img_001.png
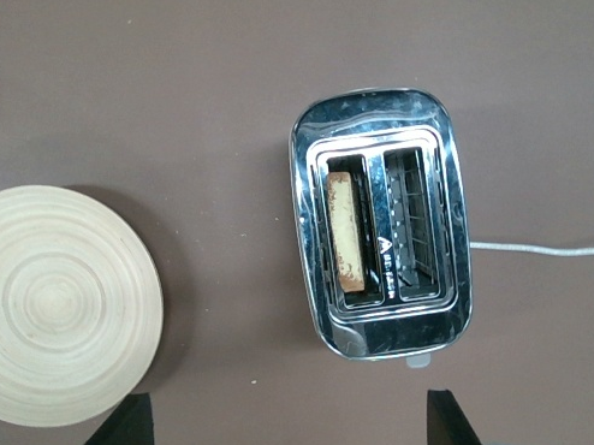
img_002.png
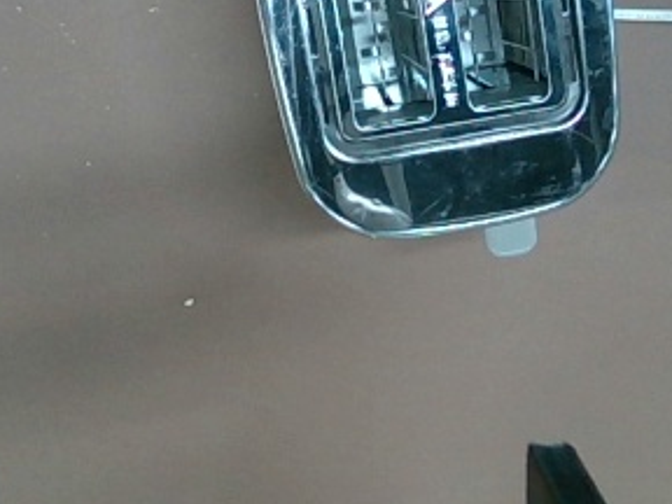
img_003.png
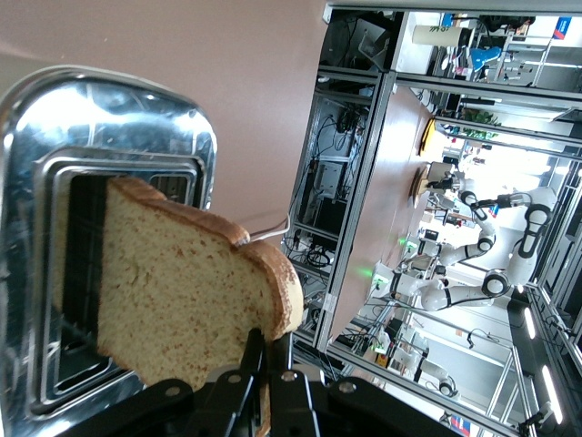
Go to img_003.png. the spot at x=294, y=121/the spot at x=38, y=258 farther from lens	spot at x=294, y=121
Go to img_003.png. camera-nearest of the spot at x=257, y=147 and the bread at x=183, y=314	bread at x=183, y=314
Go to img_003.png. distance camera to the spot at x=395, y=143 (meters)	1.627
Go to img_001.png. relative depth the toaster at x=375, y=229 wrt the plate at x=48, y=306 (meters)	-0.191
